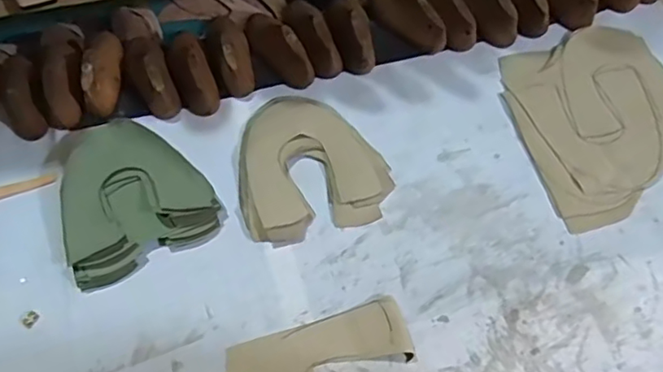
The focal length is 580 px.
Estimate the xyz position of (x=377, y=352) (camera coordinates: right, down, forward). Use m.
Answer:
(0.047, 0.169, 0.582)

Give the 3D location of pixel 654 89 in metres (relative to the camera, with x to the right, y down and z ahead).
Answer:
(0.411, -0.122, 0.767)

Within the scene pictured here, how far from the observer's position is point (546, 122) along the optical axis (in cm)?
73.3

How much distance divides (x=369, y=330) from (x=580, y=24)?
0.529m

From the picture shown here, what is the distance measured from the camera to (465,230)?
669 mm

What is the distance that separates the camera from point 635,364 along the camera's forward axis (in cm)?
58.8

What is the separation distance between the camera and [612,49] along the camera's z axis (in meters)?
0.815

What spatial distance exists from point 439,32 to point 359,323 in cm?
39.6

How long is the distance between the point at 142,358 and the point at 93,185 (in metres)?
0.209

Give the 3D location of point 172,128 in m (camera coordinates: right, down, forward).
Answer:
(-0.203, -0.073, 0.745)

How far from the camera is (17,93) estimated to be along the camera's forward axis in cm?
71.0

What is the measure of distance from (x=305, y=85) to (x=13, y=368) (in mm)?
471

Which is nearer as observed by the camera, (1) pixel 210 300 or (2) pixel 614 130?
(1) pixel 210 300

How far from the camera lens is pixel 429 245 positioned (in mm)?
659

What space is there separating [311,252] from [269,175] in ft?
0.344

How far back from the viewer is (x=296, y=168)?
2.327 ft

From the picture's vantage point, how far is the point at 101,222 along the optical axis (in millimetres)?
642

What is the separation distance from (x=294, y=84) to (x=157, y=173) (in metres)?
0.217

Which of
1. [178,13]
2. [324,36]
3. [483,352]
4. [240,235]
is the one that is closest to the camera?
[483,352]

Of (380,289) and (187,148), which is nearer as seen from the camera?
(380,289)

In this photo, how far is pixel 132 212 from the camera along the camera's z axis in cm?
65.0

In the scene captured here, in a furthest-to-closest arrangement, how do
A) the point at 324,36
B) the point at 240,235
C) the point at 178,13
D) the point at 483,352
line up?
the point at 178,13, the point at 324,36, the point at 240,235, the point at 483,352

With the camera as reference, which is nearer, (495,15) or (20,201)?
(20,201)
